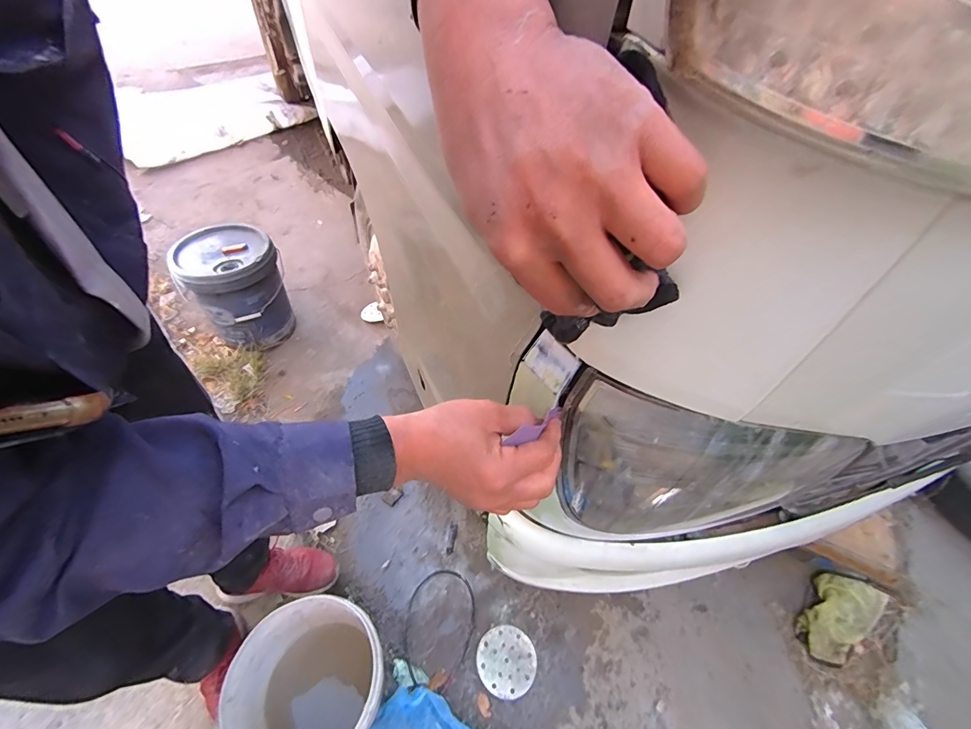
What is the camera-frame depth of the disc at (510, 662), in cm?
97.3
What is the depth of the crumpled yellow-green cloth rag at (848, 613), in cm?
103.8
